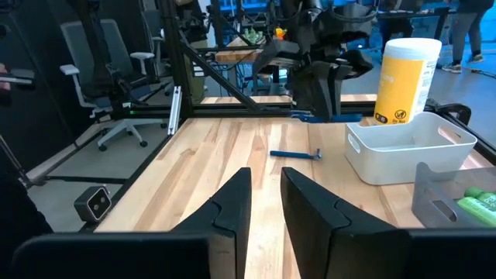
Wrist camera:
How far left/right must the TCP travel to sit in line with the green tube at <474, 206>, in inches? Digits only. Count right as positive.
13
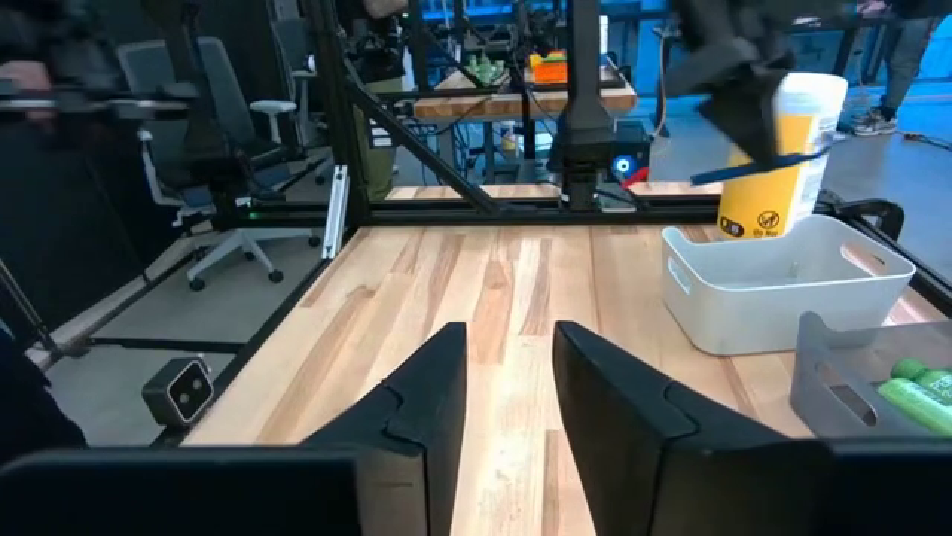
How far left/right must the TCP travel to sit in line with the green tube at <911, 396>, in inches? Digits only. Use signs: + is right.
13
